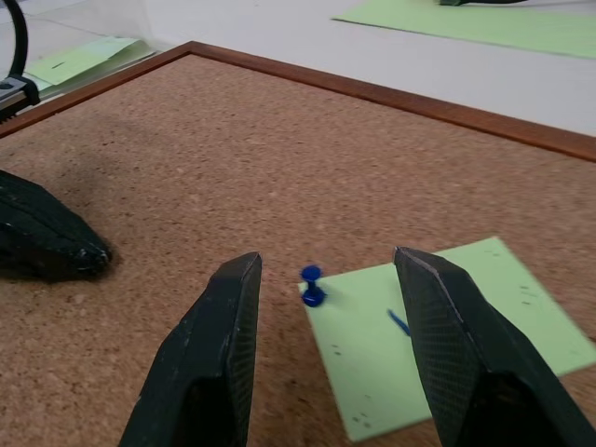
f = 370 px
Operator: Compute the depth of the blue pin at x=311, y=286 in camera coordinates.
A. 0.645 meters B. 0.115 meters C. 0.204 meters D. 0.363 meters
Robot: B.
Operator: How much distance separates the camera from the green note at x=372, y=358?
A. 0.369 meters B. 0.105 meters C. 0.160 meters D. 0.243 meters
Robot: B.
Operator: In this picture, how far from the camera is the point at x=283, y=128?
A. 0.202 meters B. 0.351 meters C. 0.609 meters D. 1.058 meters
Robot: A.
Operator: The point at x=171, y=204 is further than the point at x=306, y=288 by how much?
A. 0.011 meters B. 0.096 meters C. 0.046 meters D. 0.022 meters
Robot: C.
